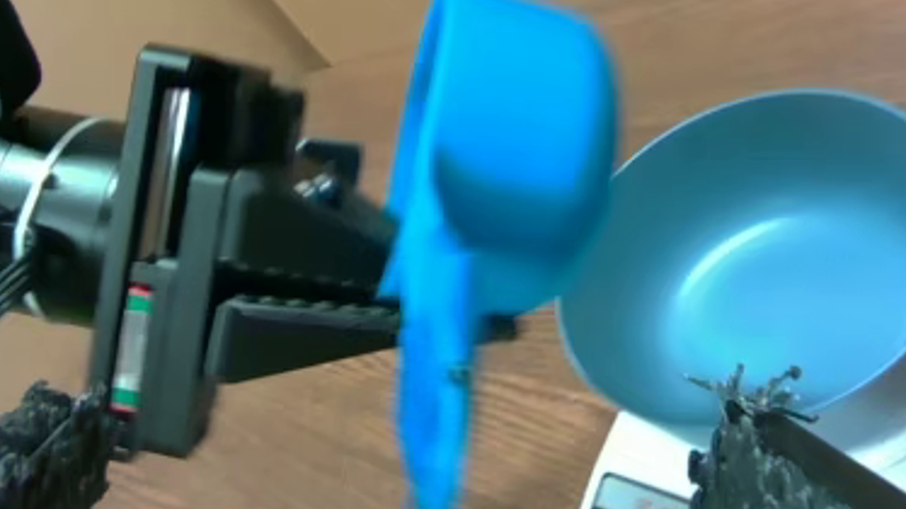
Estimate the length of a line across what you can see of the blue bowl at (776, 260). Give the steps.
Real span ≈ 13.0 cm
Edges: (763, 381), (772, 95)
Apparent span = √((772 - 763)² + (381 - 95)²) = 286 px
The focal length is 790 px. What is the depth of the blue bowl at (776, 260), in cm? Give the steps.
Depth = focal length · real span / apparent span = 790 · 13.0 / 286 = 35.9 cm
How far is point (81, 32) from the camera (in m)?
0.92
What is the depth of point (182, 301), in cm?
18.0
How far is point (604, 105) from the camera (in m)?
0.17
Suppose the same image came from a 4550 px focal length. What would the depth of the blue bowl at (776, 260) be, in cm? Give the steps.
Depth = focal length · real span / apparent span = 4550 · 13.0 / 286 = 206.8 cm
